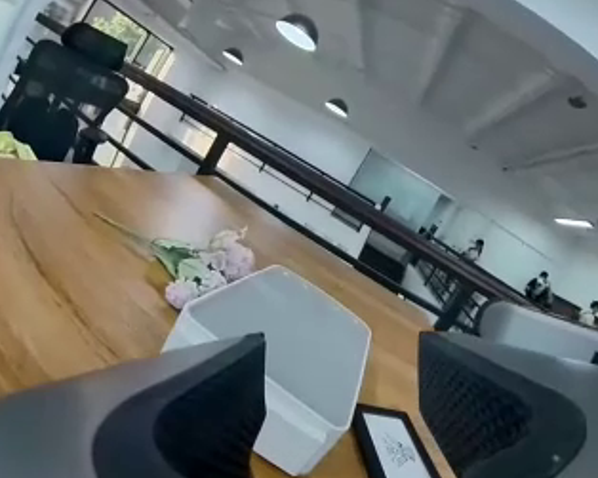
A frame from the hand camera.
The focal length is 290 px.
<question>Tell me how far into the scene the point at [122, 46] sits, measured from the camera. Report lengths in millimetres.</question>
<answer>I'd estimate 1176 mm.</answer>
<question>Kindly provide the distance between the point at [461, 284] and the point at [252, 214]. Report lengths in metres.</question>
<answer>Best guess: 0.908 m.</answer>
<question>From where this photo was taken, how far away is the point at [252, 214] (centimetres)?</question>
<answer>I'd say 103.1 cm.</answer>
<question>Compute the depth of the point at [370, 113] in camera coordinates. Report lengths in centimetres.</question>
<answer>Looks like 548.4 cm.</answer>
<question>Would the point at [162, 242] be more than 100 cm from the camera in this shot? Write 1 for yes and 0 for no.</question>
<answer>0</answer>
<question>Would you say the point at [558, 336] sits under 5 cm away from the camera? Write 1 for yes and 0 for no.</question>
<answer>0</answer>
